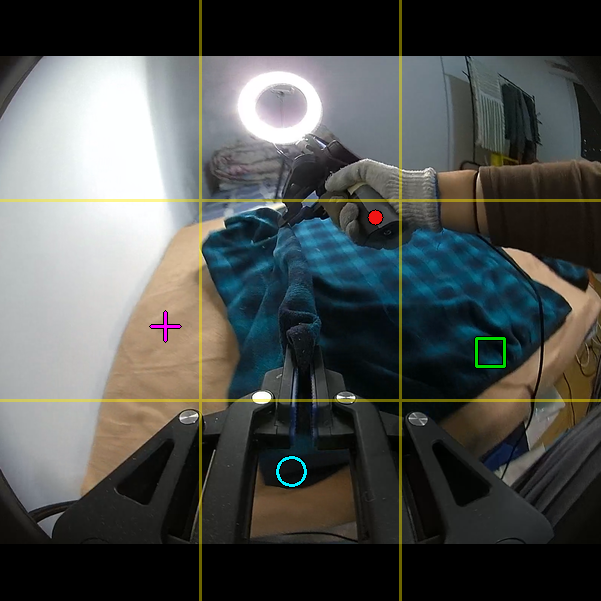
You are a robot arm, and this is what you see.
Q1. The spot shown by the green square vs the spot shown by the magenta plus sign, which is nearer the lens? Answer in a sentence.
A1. The spot shown by the green square is nearer.

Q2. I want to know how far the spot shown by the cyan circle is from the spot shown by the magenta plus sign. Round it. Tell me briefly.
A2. Somewhere around 28 centimeters.

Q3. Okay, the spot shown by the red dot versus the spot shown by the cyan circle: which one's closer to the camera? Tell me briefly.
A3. The spot shown by the cyan circle.

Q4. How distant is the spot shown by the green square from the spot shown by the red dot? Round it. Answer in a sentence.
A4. It comes to 20 centimeters.

